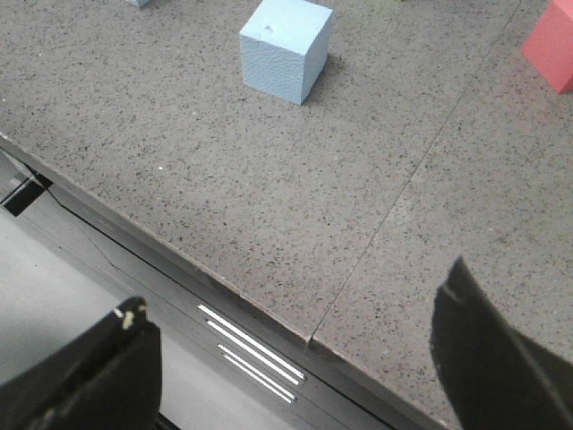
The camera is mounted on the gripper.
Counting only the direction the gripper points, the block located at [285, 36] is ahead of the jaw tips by 28.8 cm.
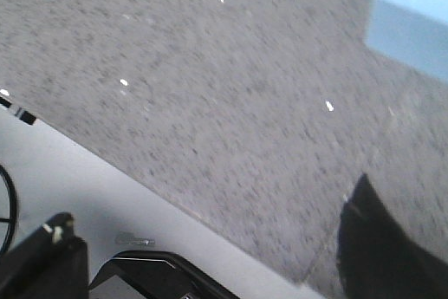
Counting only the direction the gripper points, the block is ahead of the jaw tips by 14.7 cm.
